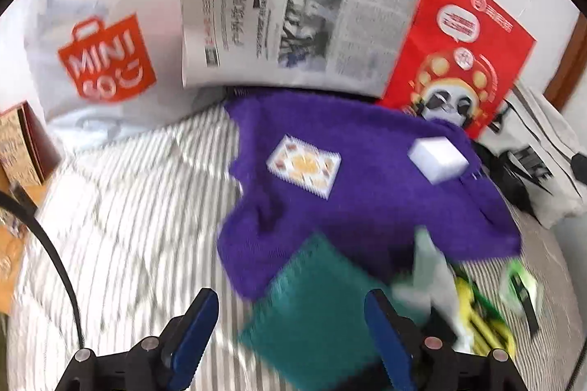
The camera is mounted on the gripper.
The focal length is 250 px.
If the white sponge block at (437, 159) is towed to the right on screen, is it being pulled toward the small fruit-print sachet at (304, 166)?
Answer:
no
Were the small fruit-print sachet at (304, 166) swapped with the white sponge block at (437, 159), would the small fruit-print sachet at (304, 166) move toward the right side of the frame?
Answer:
yes
